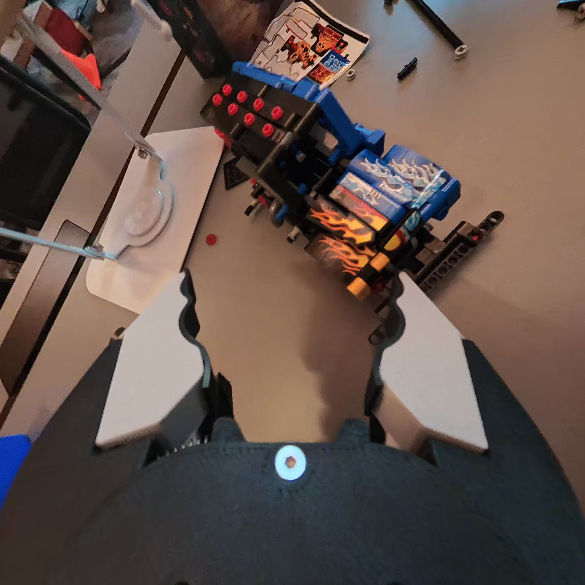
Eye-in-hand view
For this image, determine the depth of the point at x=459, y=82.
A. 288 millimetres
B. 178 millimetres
B
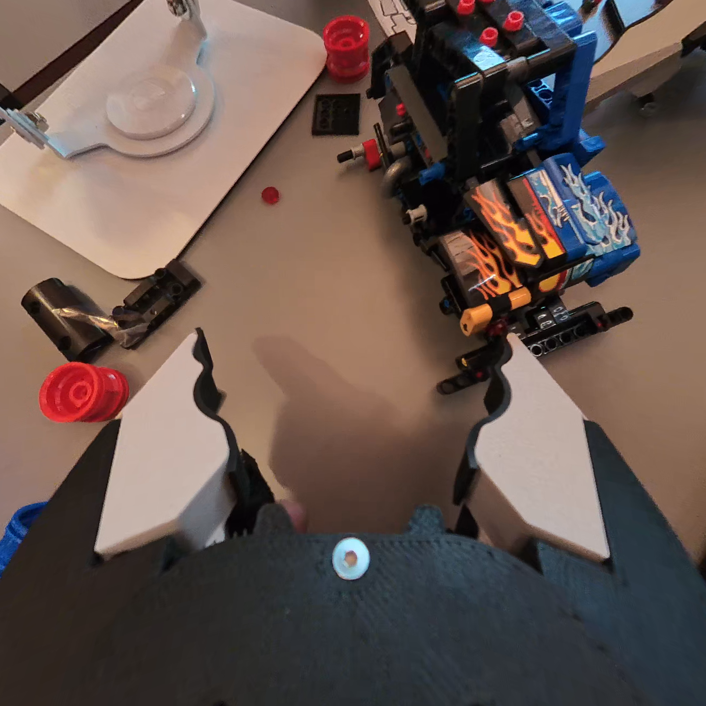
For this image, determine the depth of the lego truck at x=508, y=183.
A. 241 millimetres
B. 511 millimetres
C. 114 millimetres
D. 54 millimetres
C
